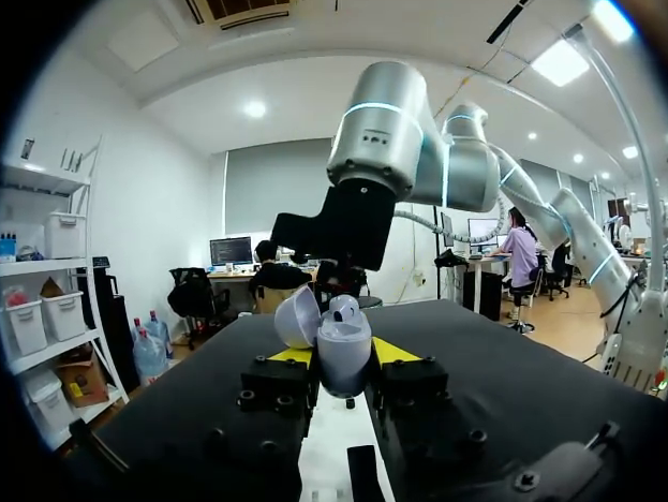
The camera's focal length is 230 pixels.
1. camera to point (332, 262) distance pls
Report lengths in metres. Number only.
0.19
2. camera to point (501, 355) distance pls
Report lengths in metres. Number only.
0.27
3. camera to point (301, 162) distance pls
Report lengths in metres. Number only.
2.88
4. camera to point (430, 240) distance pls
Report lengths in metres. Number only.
2.92
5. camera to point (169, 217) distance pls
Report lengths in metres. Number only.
2.05
